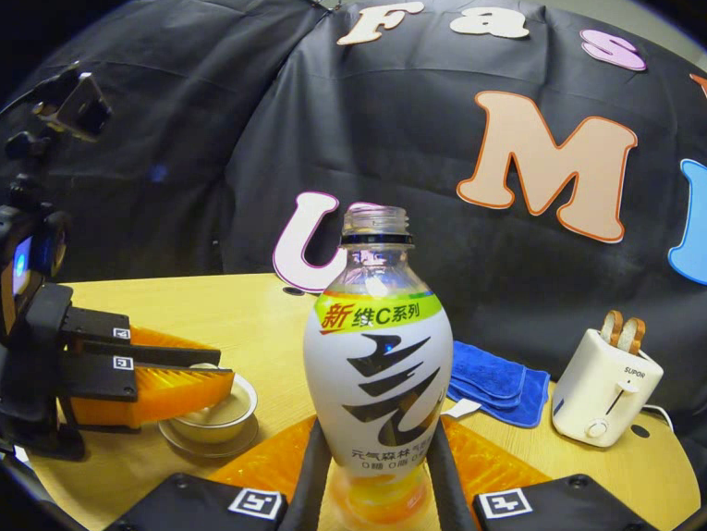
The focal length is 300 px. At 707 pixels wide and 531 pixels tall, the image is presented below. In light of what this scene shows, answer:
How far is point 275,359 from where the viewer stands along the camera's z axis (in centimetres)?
43.9

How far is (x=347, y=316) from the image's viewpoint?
0.095 metres

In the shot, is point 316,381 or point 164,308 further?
point 164,308

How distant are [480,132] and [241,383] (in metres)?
0.742

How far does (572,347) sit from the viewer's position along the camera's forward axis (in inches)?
19.70

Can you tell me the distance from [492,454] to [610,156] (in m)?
0.708

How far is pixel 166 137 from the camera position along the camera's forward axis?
0.770m

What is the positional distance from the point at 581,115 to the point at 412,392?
771 mm

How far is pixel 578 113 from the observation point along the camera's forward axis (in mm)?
455

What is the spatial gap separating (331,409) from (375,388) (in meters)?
0.022

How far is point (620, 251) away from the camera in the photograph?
43.4 cm

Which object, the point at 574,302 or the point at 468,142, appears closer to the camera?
the point at 574,302

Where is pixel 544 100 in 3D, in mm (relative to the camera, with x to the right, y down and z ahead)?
(443, -478, 502)

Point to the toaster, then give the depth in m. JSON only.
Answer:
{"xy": [609, 382], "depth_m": 0.264}

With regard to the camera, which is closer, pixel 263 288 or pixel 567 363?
pixel 567 363

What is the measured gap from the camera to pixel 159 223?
83.4 cm

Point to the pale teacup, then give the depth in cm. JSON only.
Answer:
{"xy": [208, 425], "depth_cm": 17.1}

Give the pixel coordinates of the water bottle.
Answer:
[379, 368]

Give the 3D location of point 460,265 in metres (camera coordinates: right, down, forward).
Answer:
(0.256, -0.004, 0.677)

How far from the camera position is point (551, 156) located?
0.516 metres
